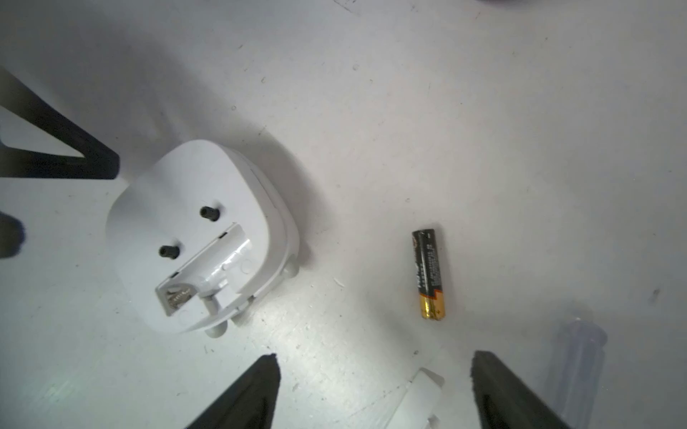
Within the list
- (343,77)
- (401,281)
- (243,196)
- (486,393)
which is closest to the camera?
(486,393)

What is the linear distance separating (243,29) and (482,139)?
19.2 centimetres

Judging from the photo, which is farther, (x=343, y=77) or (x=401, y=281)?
(x=343, y=77)

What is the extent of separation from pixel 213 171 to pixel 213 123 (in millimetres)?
68

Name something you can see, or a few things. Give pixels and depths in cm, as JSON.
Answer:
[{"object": "bench", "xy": [372, 112], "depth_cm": 16.5}, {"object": "battery", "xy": [429, 274], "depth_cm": 14.0}, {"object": "alarm", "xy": [193, 237], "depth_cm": 13.1}]

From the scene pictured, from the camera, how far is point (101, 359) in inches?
6.66

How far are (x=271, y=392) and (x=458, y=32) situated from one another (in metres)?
0.218

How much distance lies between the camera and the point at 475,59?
161mm

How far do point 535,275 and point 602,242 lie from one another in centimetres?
4.1

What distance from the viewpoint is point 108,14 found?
0.203 m

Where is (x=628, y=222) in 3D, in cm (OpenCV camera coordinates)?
(16.0, 0.1, 13.8)

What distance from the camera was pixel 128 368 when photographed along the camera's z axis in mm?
166

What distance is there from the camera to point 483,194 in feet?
0.492

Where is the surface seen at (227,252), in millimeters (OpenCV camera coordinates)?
(-66, 17, 131)

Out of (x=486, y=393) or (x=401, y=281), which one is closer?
(x=486, y=393)

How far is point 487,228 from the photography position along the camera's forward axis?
14.7 cm

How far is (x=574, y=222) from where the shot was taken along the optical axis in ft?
0.465

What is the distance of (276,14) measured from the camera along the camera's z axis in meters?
0.183
